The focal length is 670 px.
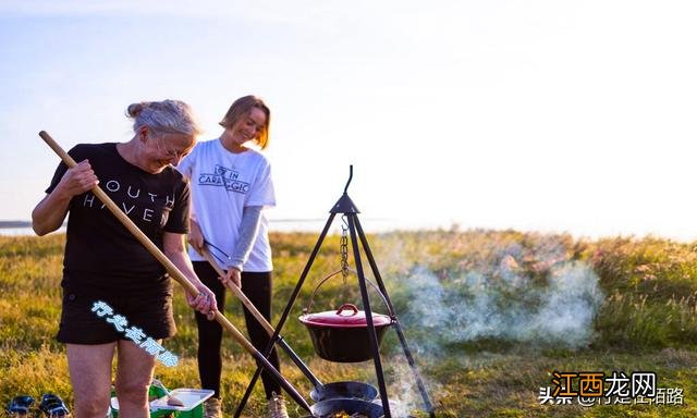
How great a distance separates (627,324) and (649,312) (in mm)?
350

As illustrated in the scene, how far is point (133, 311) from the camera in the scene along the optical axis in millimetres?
2941

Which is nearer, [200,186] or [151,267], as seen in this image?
[151,267]

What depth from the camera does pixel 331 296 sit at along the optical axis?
8.91 metres

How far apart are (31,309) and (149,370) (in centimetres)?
560

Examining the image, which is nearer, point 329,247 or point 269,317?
point 269,317

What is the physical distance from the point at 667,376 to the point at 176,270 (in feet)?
15.3

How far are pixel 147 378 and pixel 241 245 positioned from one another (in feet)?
4.06

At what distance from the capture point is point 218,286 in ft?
14.0

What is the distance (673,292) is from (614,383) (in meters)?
2.84

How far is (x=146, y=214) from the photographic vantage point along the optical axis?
9.75 ft

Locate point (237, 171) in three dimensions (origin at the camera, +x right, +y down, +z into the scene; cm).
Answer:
(-69, -24, 423)

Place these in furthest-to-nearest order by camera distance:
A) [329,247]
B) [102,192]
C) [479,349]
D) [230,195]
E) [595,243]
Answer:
[329,247] → [595,243] → [479,349] → [230,195] → [102,192]

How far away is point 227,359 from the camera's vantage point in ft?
21.7

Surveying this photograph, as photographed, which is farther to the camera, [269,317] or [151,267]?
[269,317]

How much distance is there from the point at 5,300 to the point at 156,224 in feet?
20.3

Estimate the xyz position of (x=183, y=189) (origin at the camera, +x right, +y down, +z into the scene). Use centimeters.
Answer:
(-77, -9, 314)

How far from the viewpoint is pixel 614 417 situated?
4820 millimetres

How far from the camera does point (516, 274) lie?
327 inches

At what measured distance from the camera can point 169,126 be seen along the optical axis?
2846 mm

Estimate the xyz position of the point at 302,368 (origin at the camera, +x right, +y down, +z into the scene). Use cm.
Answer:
(-27, 94, 398)

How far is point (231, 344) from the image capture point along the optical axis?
731cm

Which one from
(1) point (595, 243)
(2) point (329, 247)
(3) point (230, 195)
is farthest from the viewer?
(2) point (329, 247)
